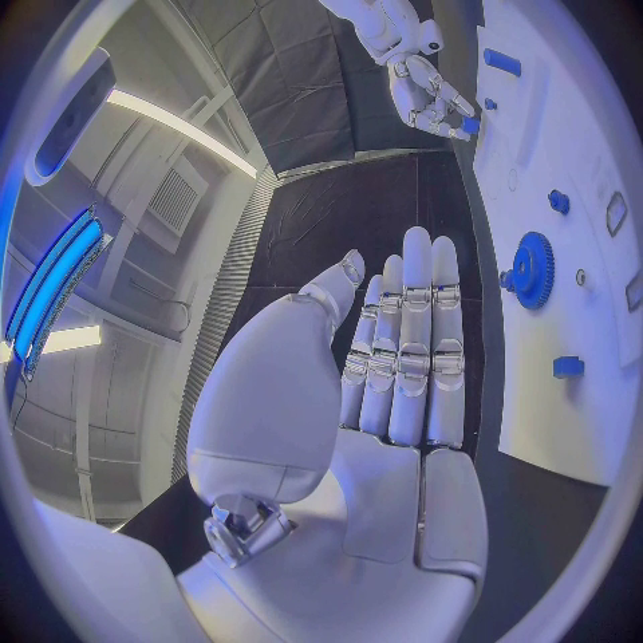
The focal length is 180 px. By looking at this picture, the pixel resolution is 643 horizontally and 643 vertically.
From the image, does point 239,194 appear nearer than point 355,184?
No

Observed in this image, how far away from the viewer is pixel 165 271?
1.475 metres

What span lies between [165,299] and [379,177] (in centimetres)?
216.6

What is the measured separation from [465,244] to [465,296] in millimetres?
194

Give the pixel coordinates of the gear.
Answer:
(532, 268)

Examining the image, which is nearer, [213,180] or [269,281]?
[269,281]

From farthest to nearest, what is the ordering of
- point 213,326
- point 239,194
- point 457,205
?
point 239,194
point 213,326
point 457,205

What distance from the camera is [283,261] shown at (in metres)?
1.041

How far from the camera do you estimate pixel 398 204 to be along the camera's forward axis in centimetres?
78.7

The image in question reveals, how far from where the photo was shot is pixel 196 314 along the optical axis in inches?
53.91

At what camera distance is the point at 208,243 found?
64.32 inches

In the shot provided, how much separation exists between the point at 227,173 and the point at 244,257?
1782 mm

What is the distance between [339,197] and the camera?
0.978 m

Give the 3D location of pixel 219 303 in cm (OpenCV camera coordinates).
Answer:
(-82.2, -13.0, 127.0)

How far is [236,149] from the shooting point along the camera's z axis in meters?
2.003

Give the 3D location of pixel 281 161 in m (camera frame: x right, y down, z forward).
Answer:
(-0.329, -1.012, 1.170)

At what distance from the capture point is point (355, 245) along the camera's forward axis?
32.72 inches

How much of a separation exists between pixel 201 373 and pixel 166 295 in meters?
1.023
